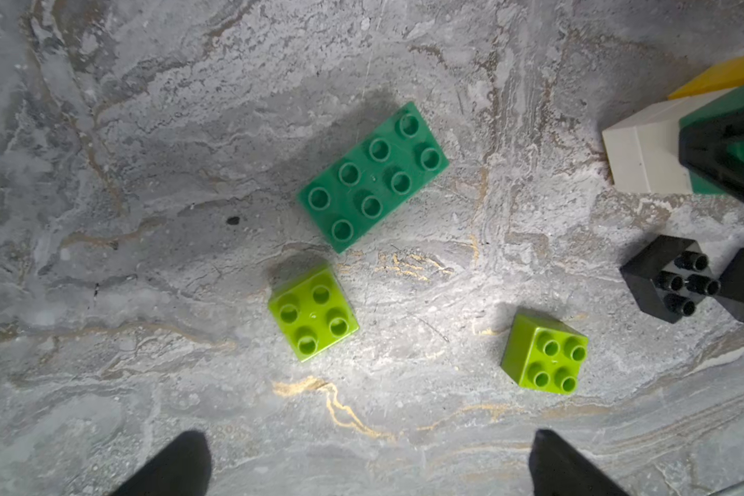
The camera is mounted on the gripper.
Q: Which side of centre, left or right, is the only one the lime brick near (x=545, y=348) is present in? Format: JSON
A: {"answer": "right"}
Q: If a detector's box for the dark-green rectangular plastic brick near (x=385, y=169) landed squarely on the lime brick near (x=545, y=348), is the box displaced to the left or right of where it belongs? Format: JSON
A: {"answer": "right"}
